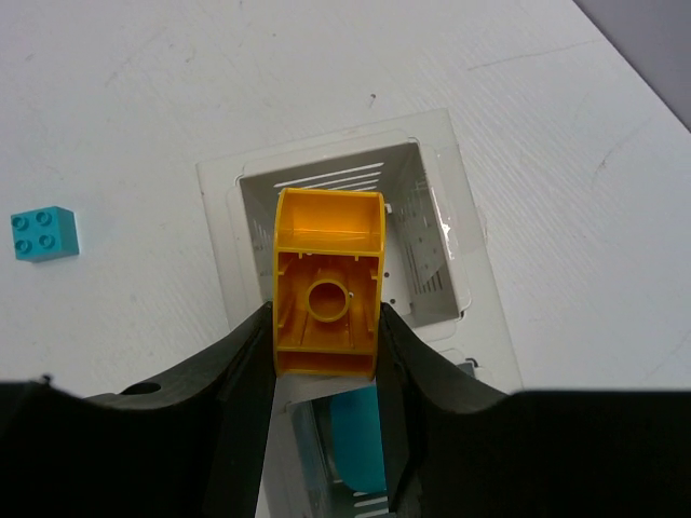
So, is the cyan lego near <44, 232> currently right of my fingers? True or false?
false
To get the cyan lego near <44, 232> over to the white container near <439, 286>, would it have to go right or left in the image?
right
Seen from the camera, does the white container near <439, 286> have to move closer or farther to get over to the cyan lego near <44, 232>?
farther
